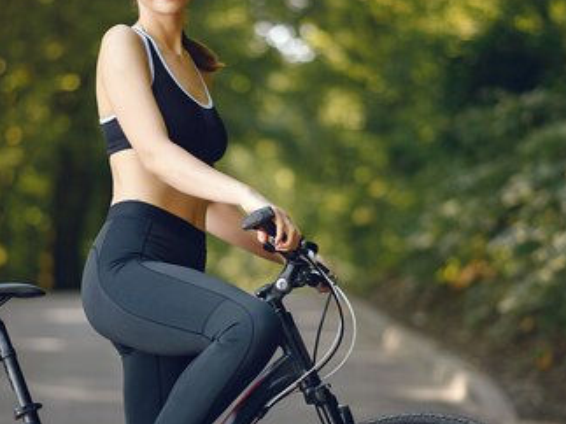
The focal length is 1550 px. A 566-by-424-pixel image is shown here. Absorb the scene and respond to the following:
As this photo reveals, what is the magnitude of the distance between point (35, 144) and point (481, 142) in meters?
18.3

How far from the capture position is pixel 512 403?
32.9ft

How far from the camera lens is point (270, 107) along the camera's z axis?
36.1m

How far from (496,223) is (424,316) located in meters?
3.39

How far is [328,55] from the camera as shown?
33280mm

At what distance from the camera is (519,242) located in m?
11.3

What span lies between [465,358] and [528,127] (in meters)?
2.70

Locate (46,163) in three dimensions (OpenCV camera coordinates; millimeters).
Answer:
(-5397, -1103, 35115)

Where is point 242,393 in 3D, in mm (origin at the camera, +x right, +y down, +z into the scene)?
(-99, 445, 3794)

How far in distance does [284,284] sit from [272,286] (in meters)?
0.05

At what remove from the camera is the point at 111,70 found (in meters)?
3.81

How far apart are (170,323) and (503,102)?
36.2 feet

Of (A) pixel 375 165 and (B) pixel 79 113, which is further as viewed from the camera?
(B) pixel 79 113

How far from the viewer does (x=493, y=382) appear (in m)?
10.8

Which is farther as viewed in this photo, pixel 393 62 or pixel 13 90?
pixel 13 90

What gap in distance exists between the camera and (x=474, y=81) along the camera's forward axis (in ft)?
56.3

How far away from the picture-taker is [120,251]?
3.82m

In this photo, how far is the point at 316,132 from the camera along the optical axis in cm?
3547

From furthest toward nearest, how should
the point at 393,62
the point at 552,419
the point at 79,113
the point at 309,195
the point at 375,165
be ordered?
1. the point at 309,195
2. the point at 79,113
3. the point at 375,165
4. the point at 393,62
5. the point at 552,419

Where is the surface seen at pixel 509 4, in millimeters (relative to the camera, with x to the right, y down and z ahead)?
(2599, -2391, 18036)

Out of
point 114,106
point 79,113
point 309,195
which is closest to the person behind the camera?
point 114,106

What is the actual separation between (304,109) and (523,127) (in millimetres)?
21253

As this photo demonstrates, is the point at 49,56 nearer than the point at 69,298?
No
